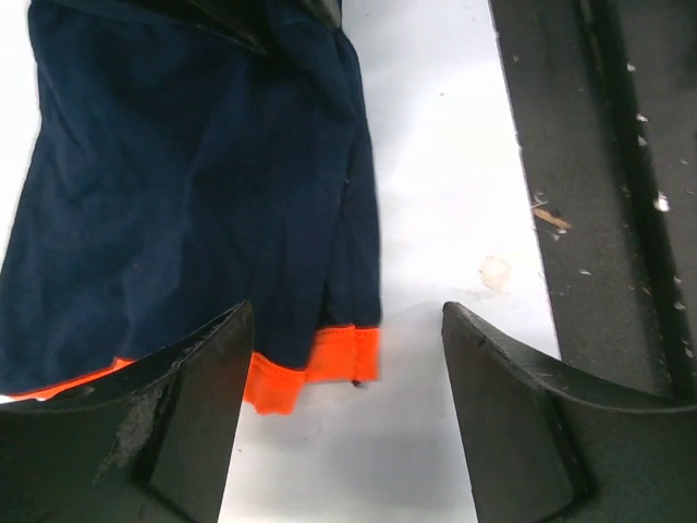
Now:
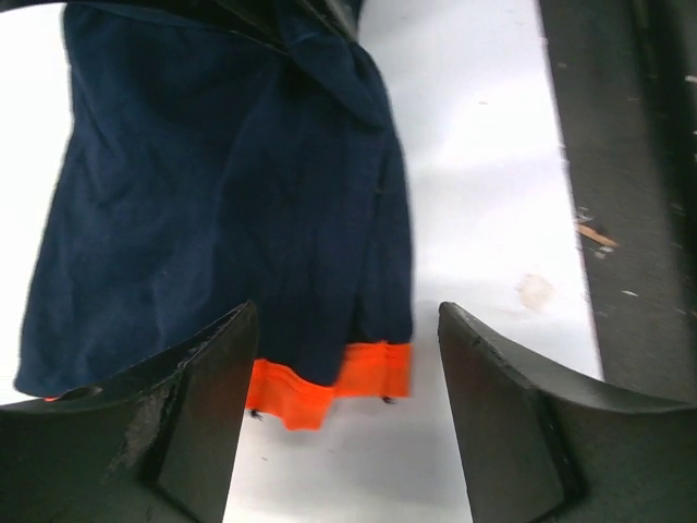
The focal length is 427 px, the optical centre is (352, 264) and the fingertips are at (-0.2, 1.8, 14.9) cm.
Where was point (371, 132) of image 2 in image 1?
[341, 122]
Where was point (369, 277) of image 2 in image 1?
[338, 263]
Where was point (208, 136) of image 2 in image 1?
[179, 131]
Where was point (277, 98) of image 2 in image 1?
[244, 92]
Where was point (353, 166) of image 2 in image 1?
[320, 157]
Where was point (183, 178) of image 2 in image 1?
[153, 171]
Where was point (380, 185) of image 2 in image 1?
[347, 174]
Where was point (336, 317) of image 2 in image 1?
[305, 303]
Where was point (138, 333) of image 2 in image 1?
[110, 327]
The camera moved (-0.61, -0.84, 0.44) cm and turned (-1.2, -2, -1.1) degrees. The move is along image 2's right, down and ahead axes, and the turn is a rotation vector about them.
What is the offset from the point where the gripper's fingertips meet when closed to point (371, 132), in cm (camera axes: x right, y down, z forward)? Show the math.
Same point in image 1: (341, 122)
Lens distortion: small
With the camera's turn undone = (341, 122) rotated by (1.2, 2, 1.1) degrees = (359, 112)
Parallax in y = 112 − 132 = -20 px
Pixels from centre = 112 − 264 = -152 px
Depth = (focal length × move down − pixels from centre × move ahead) ÷ parallax = (427 × (-0.84) − (-152) × 0.44) ÷ (-20) = (-358.68 − (-66.88)) ÷ (-20) = -291.8 ÷ (-20) = 14.6 cm
Right of the camera = (x − centre x) × depth ÷ focal length = (371 − 352) × 14.6 ÷ 427 = 0.6 cm
Down from the camera = (y − centre y) × depth ÷ focal length = (132 − 264) × 14.6 ÷ 427 = -4.5 cm
Offset = (right, down, depth) − fingertips = (0.6, -4.5, 14.6) − (-0.2, 1.8, 14.9) = (0.8, -6.3, -0.3) cm
Between the fingers? no
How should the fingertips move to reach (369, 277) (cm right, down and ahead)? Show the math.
Same point in image 1: (338, 263)
Lens distortion: small
With the camera's turn undone = (338, 263) rotated by (1.2, 2, 1.1) degrees = (353, 254)
Parallax in y = 254 − 277 = -23 px
Pixels from centre = 254 − 264 = -10 px
Depth = (focal length × move down − pixels from centre × move ahead) ÷ parallax = (427 × (-0.84) − (-10) × 0.44) ÷ (-23) = (-358.68 − (-4.4)) ÷ (-23) = -354.28 ÷ (-23) = 15.4 cm
Right of the camera = (x − centre x) × depth ÷ focal length = (369 − 352) × 15.4 ÷ 427 = 0.6 cm
Down from the camera = (y − centre y) × depth ÷ focal length = (277 − 264) × 15.4 ÷ 427 = 0.5 cm
Offset = (right, down, depth) − fingertips = (0.6, 0.5, 15.4) − (-0.2, 1.8, 14.9) = (0.8, -1.3, 0.5) cm
Between the fingers? maybe
